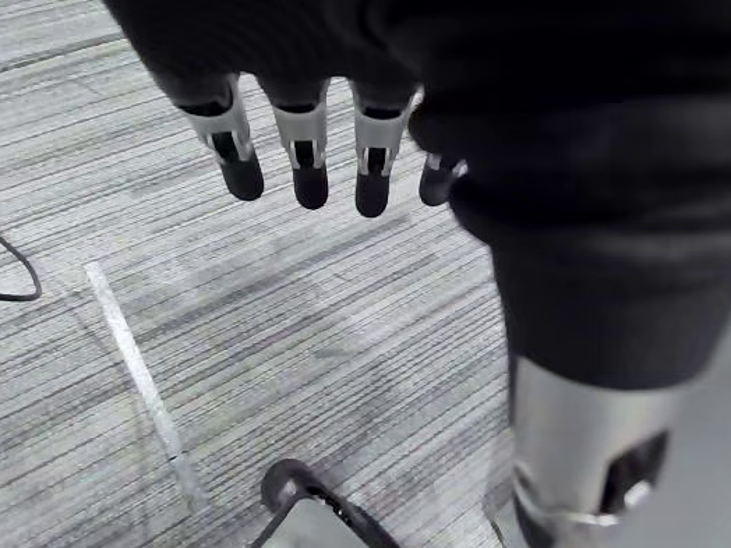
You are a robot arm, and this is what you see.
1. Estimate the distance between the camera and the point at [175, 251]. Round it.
55 cm.
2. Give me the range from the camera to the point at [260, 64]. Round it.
8 cm.
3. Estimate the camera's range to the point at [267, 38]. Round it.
7 cm.
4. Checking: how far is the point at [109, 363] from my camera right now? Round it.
49 cm.
